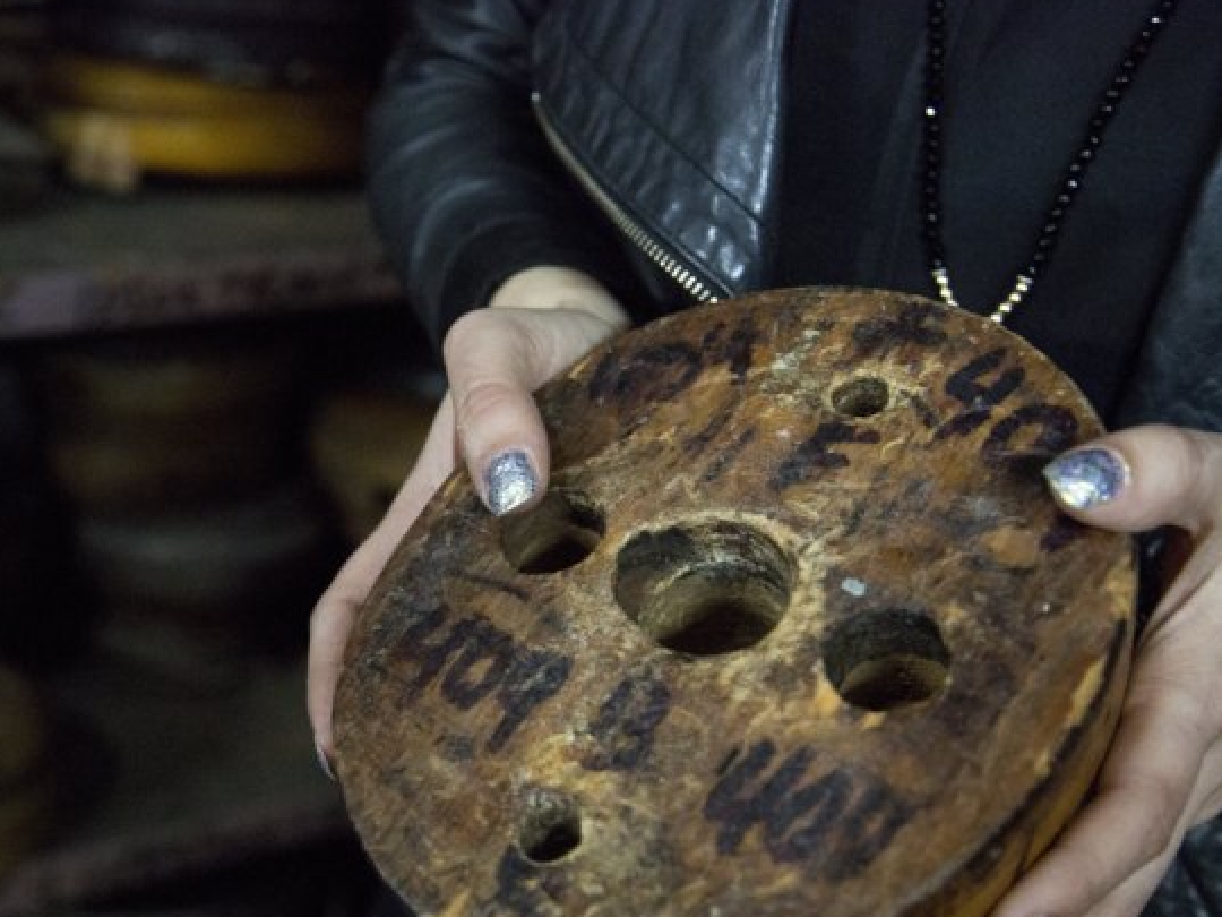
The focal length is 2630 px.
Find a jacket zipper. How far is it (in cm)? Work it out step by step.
Position in the image: (623, 216)
Endpoints: (530, 96), (704, 302)
Size in the image = √((704 - 530)² + (302 - 96)²) = 270 px
Actual size ≈ 8.0 cm
Distance = focal length × actual size / size in the image = 2630 × 8.0 / 270 = 77.9 cm
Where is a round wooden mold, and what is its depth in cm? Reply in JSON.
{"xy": [743, 678], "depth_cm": 63.8}
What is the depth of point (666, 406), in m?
0.699
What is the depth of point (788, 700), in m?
0.630
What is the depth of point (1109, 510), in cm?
61.8
